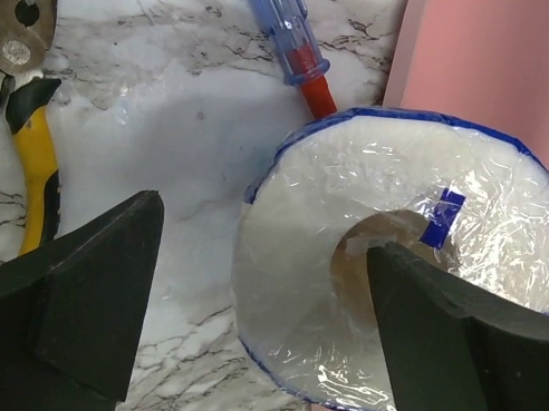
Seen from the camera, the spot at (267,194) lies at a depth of 13.7 centimeters.
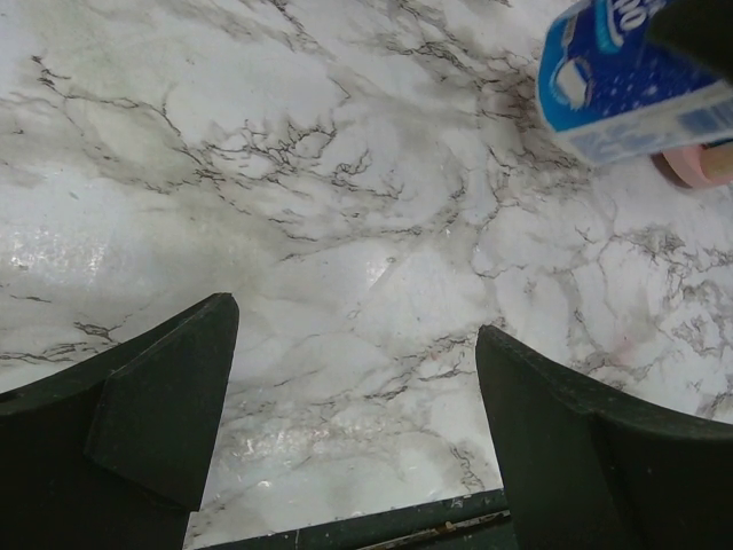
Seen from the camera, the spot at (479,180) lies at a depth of 32.8 centimeters.
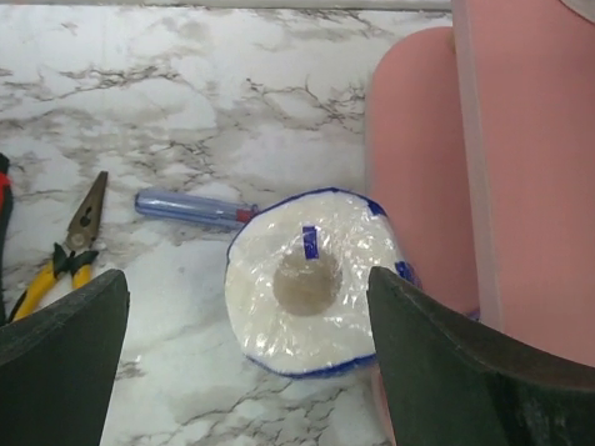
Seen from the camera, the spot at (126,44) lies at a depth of 43.1 centimeters.
